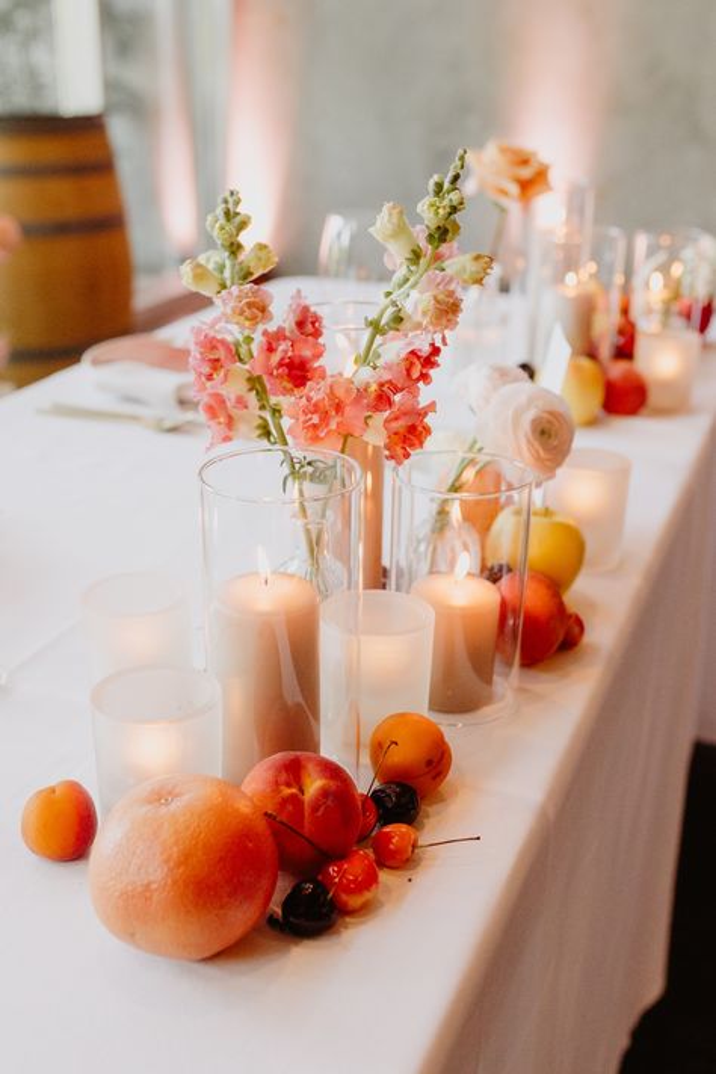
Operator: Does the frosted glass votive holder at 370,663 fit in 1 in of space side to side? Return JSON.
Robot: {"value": false}
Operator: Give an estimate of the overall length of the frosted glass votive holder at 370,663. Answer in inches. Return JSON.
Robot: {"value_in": 4.5}
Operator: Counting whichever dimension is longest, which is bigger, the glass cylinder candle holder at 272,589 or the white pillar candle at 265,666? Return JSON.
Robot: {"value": "glass cylinder candle holder"}
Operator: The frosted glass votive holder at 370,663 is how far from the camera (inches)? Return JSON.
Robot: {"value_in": 45.2}
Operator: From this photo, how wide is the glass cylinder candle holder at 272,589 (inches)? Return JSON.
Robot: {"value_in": 3.5}
